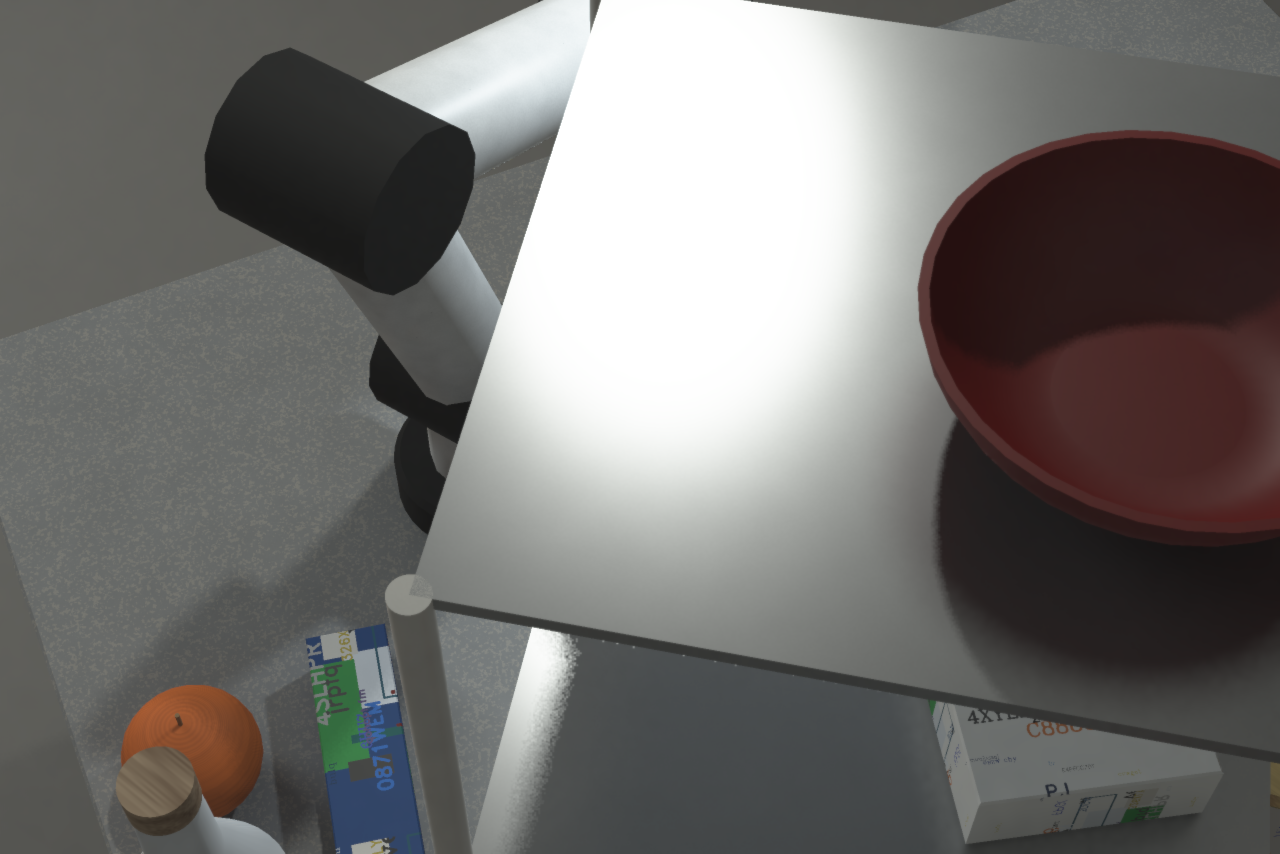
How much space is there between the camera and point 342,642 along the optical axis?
107.6 centimetres

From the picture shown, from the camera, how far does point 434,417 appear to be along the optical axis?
1074 millimetres

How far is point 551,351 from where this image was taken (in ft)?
1.73

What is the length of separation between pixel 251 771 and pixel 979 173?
60.9 centimetres

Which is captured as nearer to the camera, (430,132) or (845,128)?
(845,128)

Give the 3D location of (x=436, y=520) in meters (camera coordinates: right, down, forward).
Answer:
(-0.053, 0.024, 0.493)

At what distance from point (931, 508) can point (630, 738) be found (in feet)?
0.67

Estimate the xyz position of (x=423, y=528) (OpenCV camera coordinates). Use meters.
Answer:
(-0.131, 0.062, 1.155)

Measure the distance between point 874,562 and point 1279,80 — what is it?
0.23 m

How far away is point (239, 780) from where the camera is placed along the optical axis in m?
1.01

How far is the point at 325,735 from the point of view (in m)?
1.04

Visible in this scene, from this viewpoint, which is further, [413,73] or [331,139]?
[413,73]

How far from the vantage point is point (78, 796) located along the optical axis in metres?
1.85

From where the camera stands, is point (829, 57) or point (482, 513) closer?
point (482, 513)

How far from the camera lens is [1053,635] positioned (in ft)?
1.55

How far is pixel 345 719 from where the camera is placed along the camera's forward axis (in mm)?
1047

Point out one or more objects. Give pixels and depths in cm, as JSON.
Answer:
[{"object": "bowl", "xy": [1119, 331], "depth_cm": 52.7}]

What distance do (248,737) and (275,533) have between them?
0.569 ft
